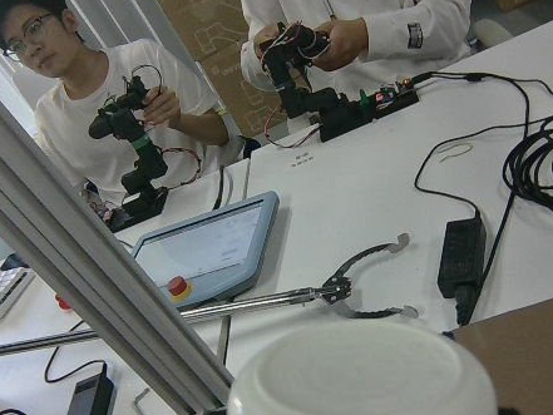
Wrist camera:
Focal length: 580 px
| point (55, 191) depth (from camera) | 444 mm. |
| point (301, 400) camera depth | 114 mm. |
| distance from camera to point (321, 272) | 814 mm. |
